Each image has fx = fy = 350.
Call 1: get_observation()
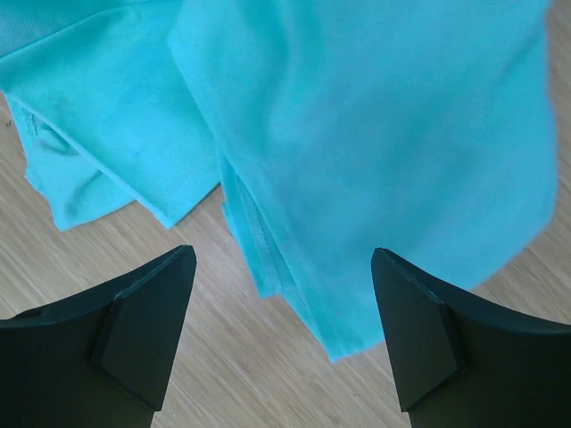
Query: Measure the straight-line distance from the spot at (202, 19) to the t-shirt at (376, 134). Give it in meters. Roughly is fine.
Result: 0.10 meters
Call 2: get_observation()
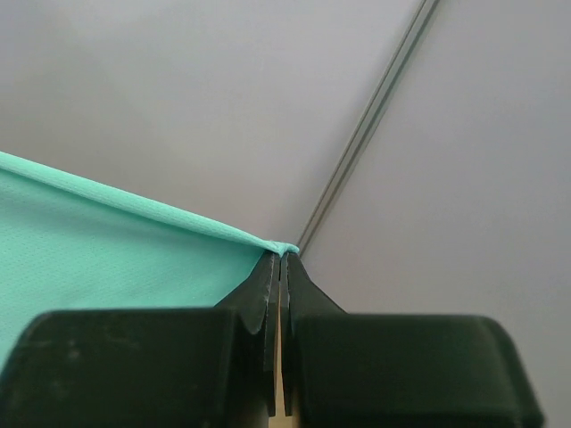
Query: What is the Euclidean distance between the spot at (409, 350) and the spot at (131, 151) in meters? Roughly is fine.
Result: 0.82 meters
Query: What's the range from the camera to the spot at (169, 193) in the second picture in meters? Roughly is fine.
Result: 0.83 meters
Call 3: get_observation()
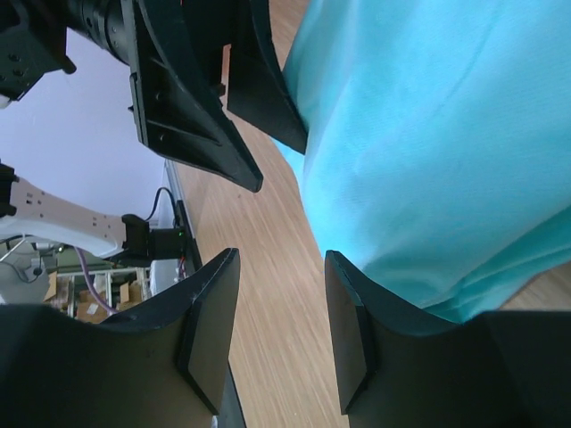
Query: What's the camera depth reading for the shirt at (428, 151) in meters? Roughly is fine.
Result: 0.14 meters
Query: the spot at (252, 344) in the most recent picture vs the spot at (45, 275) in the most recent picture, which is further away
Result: the spot at (45, 275) in the most recent picture
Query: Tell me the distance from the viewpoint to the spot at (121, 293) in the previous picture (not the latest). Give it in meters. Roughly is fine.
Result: 0.16 meters
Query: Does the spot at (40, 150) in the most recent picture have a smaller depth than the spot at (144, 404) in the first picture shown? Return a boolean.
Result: false
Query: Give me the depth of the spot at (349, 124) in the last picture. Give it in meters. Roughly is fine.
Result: 0.18 meters
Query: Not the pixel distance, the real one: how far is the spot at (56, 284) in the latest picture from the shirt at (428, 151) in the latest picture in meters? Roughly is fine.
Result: 4.78 meters
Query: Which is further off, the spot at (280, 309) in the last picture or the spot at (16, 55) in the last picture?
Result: the spot at (280, 309) in the last picture
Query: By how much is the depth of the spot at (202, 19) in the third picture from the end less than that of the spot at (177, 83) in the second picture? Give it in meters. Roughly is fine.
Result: 0.52 meters
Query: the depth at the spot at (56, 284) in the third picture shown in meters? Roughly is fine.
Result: 3.98 meters
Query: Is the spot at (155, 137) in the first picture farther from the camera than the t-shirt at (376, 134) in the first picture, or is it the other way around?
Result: the spot at (155, 137) in the first picture
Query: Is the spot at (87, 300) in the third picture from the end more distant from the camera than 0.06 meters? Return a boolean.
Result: true
